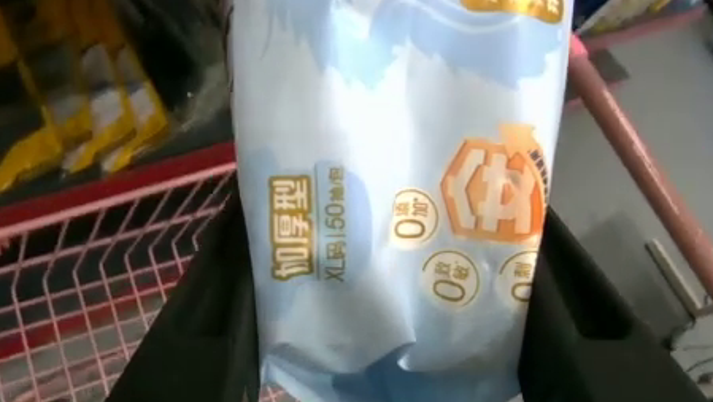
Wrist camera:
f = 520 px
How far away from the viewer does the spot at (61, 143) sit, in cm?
58.1 centimetres
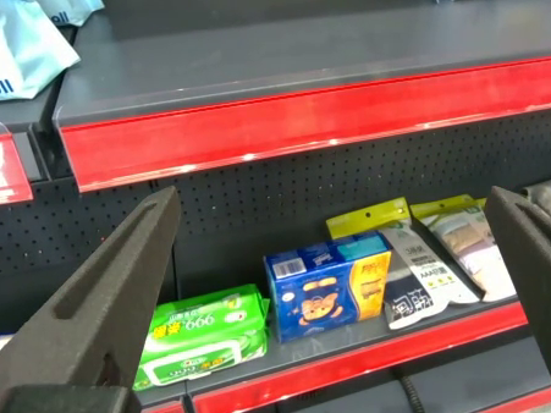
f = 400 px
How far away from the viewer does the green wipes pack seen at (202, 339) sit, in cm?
49.0 centimetres
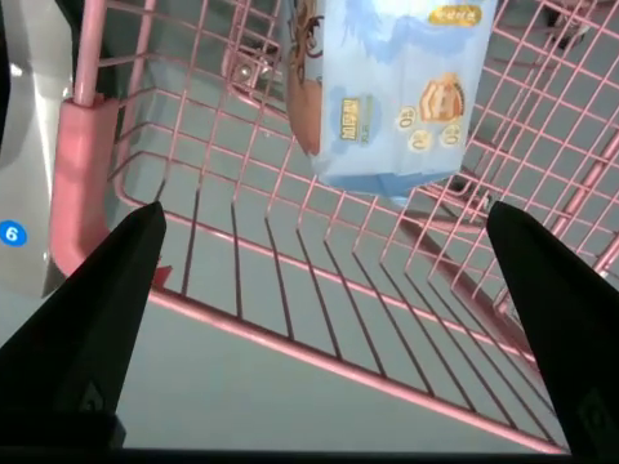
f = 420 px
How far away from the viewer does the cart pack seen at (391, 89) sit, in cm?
17.6 centimetres
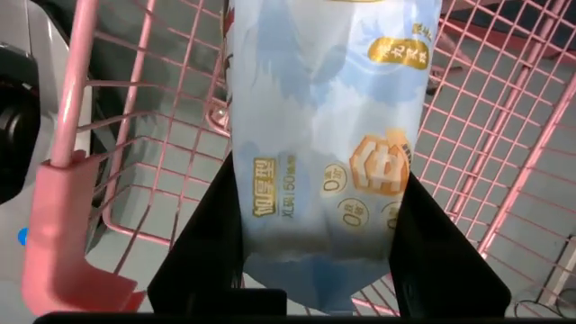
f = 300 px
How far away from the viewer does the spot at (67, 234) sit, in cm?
14.1 centimetres
